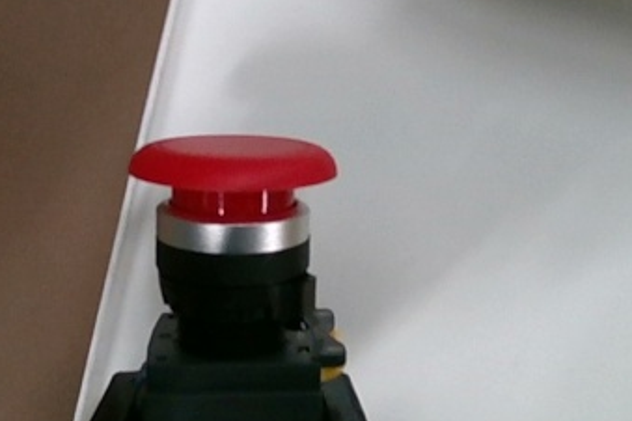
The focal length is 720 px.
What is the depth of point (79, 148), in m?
0.329
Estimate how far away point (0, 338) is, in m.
0.337
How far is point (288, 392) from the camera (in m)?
0.138
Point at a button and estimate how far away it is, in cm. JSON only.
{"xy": [233, 164], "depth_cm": 14.2}
